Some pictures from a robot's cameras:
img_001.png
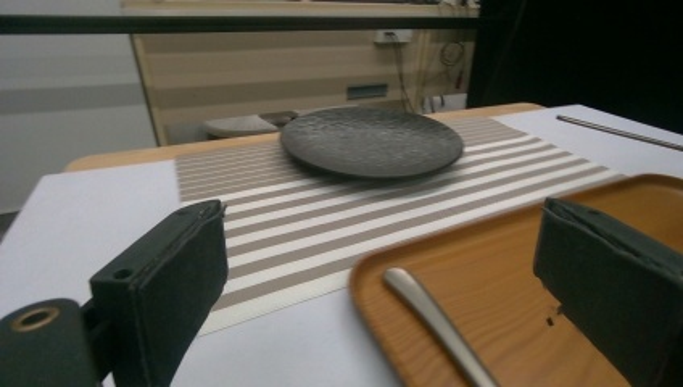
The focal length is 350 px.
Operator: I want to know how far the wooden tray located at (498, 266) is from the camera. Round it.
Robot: 0.24 m
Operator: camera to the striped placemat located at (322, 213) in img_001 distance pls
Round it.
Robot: 0.30 m
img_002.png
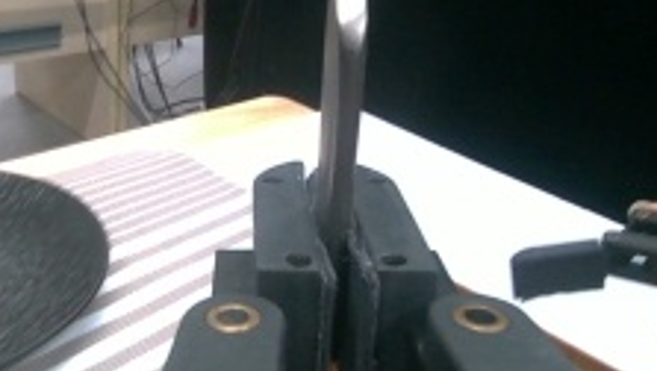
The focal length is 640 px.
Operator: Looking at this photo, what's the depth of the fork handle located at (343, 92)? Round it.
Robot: 0.08 m
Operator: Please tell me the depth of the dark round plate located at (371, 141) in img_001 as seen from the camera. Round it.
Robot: 0.43 m
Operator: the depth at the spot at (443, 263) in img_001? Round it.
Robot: 0.25 m
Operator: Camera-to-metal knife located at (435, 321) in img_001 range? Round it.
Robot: 0.19 m
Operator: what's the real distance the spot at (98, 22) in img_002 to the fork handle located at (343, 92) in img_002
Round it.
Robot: 1.67 m
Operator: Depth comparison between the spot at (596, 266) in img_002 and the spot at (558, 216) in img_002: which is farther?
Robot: the spot at (558, 216) in img_002
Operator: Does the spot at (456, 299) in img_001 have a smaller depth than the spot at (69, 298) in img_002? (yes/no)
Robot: yes
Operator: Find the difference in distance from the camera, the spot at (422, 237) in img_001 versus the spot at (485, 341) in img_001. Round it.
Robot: 0.06 m
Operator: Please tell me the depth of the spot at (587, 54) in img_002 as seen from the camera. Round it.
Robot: 1.18 m
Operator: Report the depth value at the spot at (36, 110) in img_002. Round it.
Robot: 1.97 m
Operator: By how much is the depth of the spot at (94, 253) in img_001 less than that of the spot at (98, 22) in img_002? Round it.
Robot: 1.34 m
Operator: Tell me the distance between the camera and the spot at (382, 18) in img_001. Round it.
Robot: 1.15 m
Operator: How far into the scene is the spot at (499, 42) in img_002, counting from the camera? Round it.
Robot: 1.30 m
